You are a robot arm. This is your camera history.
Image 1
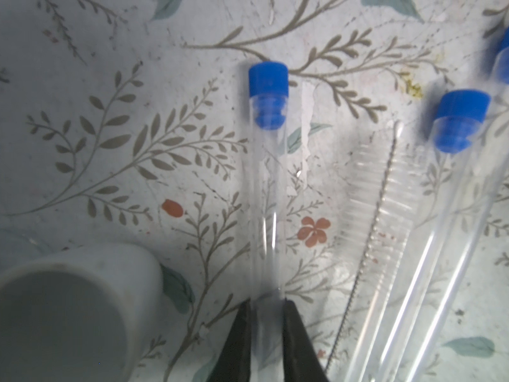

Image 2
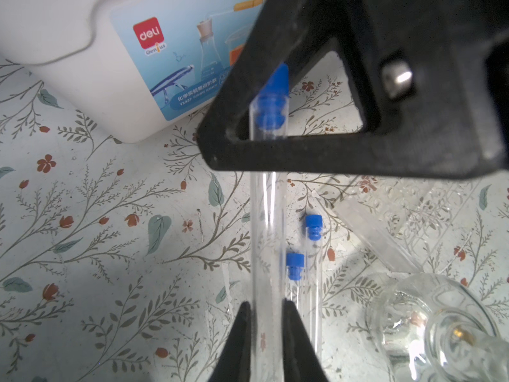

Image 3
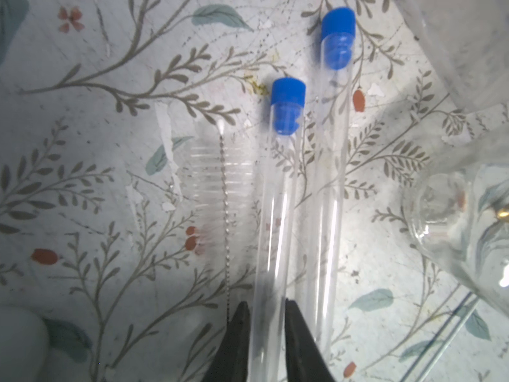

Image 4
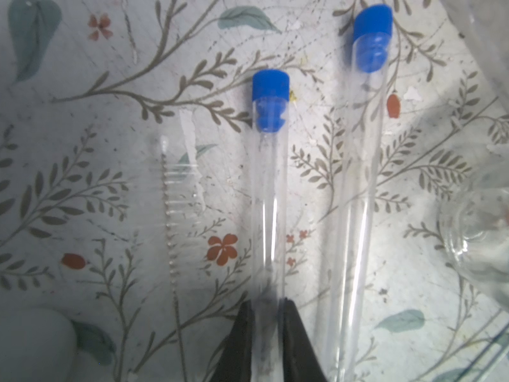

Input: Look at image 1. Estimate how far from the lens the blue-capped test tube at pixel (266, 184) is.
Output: Around 93 millimetres
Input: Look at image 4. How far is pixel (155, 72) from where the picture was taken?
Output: Around 95 millimetres
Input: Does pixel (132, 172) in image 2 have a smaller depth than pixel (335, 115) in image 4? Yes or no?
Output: No
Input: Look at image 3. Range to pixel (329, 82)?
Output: Around 103 millimetres
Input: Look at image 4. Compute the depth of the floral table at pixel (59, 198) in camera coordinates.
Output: Around 95 millimetres
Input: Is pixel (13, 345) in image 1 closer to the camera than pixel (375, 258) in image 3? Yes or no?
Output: Yes
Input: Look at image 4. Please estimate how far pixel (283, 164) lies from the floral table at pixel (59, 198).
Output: Around 96 millimetres
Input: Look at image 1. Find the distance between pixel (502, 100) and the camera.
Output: Around 88 millimetres
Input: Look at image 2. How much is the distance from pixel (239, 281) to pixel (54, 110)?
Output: Around 247 millimetres
